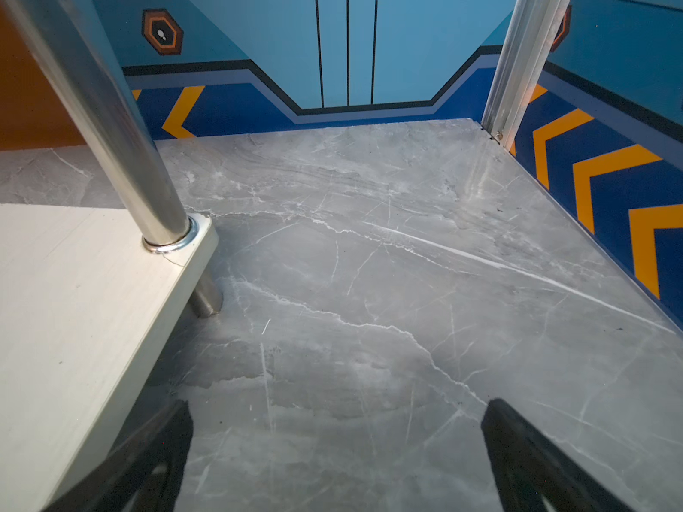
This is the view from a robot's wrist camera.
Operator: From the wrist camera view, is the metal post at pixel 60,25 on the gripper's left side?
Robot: yes
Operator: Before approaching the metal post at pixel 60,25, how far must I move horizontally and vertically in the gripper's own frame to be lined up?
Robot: The gripper should go 0.096 m left and 0.107 m up.
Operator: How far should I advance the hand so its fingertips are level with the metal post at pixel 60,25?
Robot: That'd be 0.062 m.
